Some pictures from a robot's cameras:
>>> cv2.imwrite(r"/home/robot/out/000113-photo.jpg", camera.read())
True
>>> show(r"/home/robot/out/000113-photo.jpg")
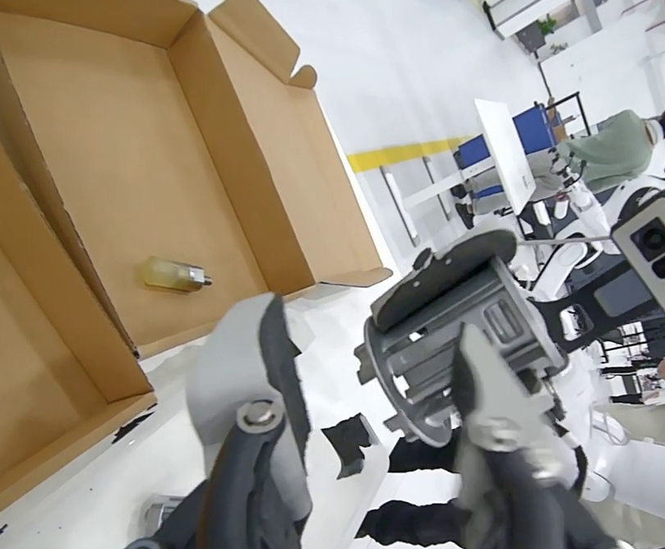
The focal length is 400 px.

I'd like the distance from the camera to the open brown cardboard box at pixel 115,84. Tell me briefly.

That's 420 millimetres.

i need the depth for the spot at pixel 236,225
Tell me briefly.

Maybe 477 millimetres.

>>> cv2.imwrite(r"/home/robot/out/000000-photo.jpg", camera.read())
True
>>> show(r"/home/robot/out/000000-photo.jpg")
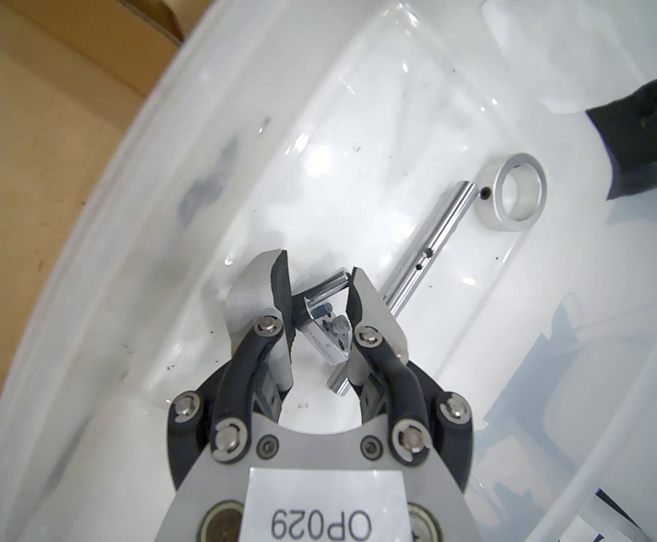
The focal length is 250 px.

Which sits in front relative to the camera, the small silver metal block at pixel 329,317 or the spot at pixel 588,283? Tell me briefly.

The small silver metal block at pixel 329,317, it seems.

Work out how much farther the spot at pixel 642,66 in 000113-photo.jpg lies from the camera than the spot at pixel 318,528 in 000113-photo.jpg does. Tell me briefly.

The spot at pixel 642,66 in 000113-photo.jpg is farther by 5472 millimetres.

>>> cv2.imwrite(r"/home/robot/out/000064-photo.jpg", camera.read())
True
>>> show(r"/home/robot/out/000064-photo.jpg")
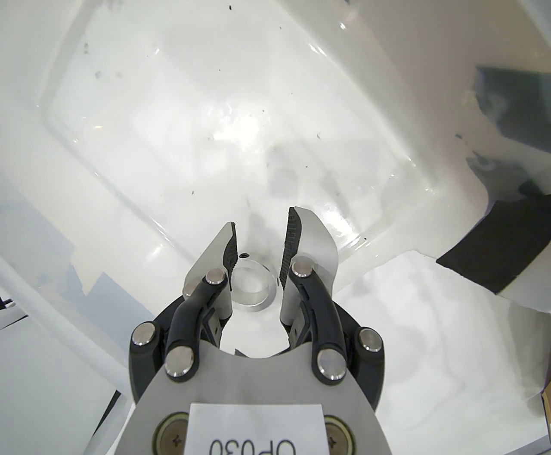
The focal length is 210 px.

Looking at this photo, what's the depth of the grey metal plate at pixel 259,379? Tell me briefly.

About 56 millimetres.

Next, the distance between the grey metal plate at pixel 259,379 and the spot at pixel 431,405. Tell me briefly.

About 271 millimetres.

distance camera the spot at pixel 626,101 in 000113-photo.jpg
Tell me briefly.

The depth is 6058 millimetres.

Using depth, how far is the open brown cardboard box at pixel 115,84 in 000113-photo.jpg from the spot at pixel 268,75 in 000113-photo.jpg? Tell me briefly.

roughly 230 millimetres

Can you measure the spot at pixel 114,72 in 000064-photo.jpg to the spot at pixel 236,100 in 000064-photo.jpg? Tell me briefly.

roughly 91 millimetres

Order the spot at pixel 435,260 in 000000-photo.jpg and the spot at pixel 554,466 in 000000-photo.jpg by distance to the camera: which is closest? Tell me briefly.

That would be the spot at pixel 435,260 in 000000-photo.jpg.

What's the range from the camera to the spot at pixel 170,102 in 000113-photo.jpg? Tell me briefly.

Somewhere near 467 millimetres.

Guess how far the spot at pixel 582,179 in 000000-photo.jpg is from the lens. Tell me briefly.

It's roughly 185 millimetres from the lens.

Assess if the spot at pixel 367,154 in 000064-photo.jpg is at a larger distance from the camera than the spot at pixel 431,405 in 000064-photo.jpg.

Nope.

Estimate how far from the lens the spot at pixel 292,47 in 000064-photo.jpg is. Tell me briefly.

119 millimetres, roughly.

